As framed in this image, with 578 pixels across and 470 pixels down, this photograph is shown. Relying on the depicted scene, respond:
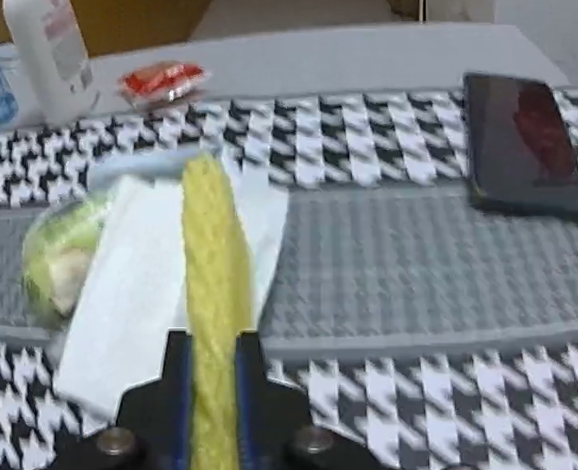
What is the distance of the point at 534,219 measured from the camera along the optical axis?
10.41 inches

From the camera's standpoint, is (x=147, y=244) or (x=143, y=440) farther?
(x=147, y=244)

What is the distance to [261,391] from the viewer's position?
9.7 centimetres

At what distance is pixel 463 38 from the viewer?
1.518ft

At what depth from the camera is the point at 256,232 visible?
0.229 m

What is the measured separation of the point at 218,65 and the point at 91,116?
0.443ft

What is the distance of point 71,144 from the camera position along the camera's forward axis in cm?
38.2

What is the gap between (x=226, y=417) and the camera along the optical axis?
103 mm

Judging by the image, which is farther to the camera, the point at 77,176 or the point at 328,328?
the point at 77,176

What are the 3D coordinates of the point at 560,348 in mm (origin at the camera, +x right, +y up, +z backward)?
(129, -53, -201)

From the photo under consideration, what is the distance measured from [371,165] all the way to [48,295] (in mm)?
211

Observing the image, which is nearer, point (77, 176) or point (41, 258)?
point (41, 258)

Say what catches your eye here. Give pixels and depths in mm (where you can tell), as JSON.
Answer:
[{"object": "phone", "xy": [520, 143], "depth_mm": 299}, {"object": "yellow foam net", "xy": [214, 250]}]

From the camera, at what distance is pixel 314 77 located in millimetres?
419

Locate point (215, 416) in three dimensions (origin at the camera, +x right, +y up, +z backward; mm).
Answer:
(-15, -40, -102)

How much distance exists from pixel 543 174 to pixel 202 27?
292.1cm

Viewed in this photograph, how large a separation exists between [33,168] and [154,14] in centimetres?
206.5

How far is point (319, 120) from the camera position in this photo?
0.364 meters
